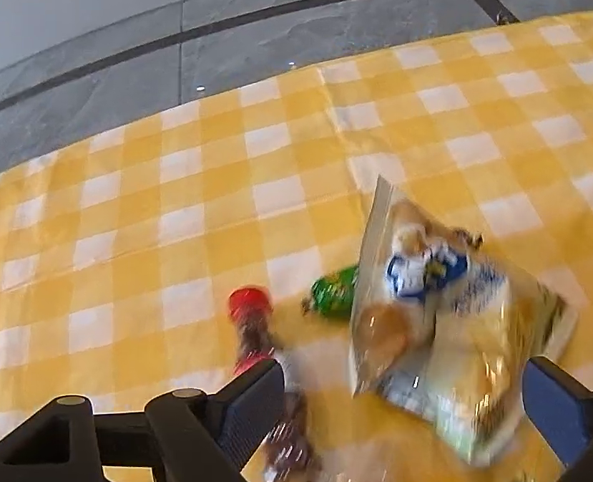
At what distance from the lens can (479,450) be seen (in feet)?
0.635

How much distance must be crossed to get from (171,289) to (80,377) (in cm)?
7.2

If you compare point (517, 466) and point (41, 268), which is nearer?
point (517, 466)

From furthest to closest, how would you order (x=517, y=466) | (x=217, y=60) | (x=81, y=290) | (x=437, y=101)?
(x=217, y=60)
(x=437, y=101)
(x=81, y=290)
(x=517, y=466)

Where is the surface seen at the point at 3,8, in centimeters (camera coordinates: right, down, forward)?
(-87.5, -64.5, 127.2)

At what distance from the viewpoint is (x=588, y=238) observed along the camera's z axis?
260mm

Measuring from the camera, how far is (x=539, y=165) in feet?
0.975

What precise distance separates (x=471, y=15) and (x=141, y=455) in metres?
1.253

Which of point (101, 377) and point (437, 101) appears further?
point (437, 101)

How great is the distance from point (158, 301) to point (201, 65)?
39.01 inches

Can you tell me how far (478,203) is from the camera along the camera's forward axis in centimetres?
28.9

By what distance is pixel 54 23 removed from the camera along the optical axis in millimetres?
1353

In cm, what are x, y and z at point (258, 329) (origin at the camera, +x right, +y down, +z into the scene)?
(-1.8, 4.1, 24.6)

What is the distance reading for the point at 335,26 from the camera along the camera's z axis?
3.853 ft

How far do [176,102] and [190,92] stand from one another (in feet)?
0.133

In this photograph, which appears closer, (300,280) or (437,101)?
(300,280)

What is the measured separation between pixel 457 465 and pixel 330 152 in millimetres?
204

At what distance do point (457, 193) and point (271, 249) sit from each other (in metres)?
0.110

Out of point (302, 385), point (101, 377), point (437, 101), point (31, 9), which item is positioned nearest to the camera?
point (302, 385)

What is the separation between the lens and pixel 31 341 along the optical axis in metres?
0.292

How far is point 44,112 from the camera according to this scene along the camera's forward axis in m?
1.201

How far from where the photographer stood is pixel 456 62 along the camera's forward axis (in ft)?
1.218

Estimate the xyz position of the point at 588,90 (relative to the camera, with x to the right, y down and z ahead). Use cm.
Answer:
(20.5, -11.0, 33.1)
